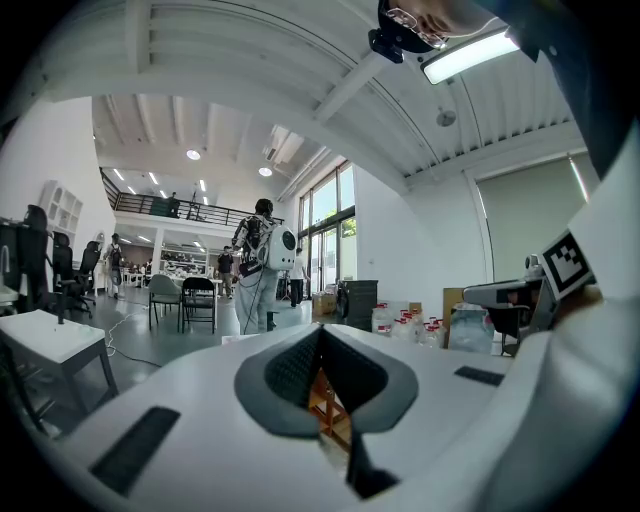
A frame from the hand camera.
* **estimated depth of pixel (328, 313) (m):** 3.14
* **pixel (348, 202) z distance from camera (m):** 4.09
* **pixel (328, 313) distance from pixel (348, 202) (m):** 2.98
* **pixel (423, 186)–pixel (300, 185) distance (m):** 4.77
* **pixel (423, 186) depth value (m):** 2.08
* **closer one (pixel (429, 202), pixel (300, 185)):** pixel (429, 202)
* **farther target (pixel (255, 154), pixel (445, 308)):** pixel (255, 154)
